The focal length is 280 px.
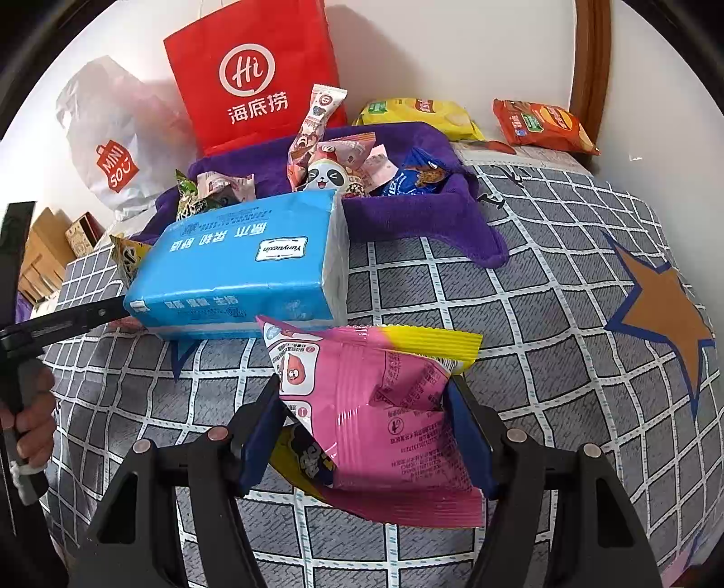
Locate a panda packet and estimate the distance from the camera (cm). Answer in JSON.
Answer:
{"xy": [325, 176], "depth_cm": 20.9}

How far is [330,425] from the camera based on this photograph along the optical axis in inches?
3.28

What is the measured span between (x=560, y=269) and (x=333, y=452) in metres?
0.203

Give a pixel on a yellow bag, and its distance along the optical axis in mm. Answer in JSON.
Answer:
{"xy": [421, 113], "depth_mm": 326}

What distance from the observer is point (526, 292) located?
0.168m

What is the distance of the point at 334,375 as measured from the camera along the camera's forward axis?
9.0 cm

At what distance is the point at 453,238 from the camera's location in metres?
0.201

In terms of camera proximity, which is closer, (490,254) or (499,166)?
(490,254)

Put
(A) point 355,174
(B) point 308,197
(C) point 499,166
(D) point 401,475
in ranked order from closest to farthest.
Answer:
(D) point 401,475, (B) point 308,197, (A) point 355,174, (C) point 499,166

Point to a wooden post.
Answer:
(588, 68)

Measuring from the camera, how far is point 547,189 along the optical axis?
244mm

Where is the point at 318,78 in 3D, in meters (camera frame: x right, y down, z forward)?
(-0.064, -0.299, 0.267)

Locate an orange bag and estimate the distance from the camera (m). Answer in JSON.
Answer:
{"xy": [538, 125], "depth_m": 0.314}

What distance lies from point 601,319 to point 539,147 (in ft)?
1.164

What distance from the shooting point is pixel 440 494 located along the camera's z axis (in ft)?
0.283

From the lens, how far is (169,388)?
0.512 ft

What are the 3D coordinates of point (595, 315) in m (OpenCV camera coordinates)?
(0.162, 0.006, 0.150)

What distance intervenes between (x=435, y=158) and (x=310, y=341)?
0.664 feet

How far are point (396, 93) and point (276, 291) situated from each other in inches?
17.44

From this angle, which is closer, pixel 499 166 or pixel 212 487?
pixel 212 487

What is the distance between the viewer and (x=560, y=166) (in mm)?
293
